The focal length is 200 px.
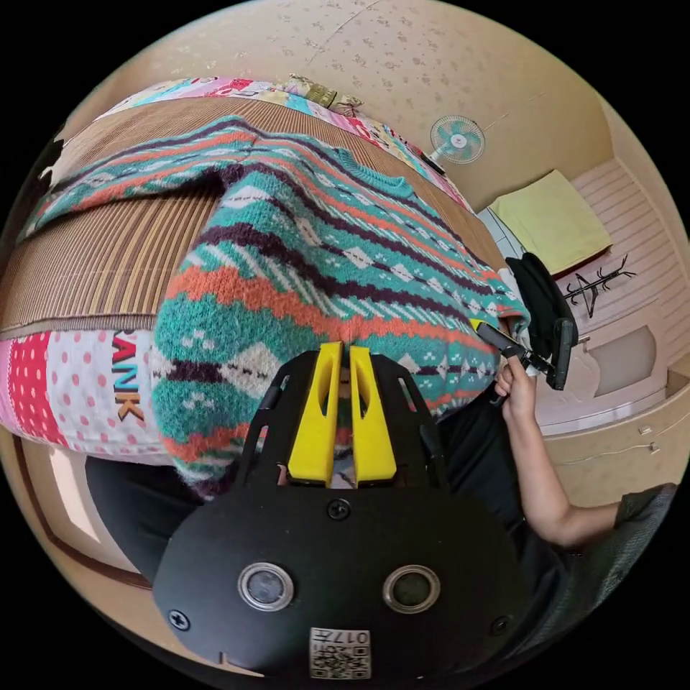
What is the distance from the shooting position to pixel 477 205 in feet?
6.602

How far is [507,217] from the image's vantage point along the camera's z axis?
173.6cm
